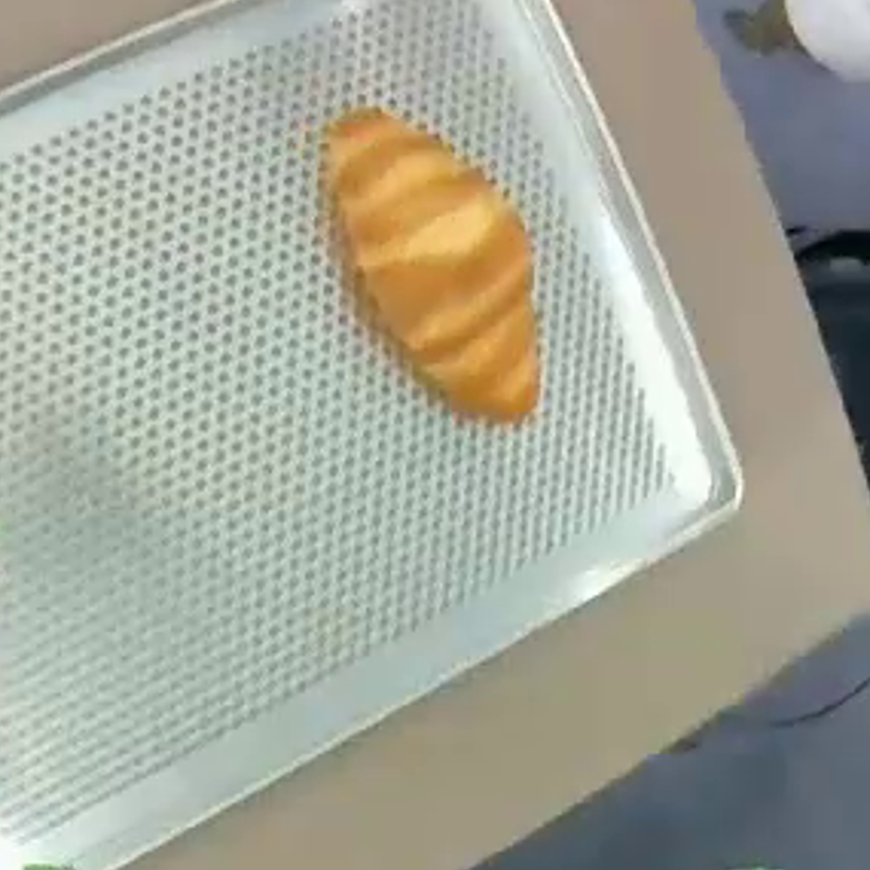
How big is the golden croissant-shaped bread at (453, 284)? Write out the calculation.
Real size ≈ 14.0 cm
Edge pixels: (378, 111), (512, 419)
Size in the image = √((512 - 378)² + (419 - 111)²) = 336 px
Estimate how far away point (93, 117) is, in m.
0.416
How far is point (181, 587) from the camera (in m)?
0.456
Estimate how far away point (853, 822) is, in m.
1.774
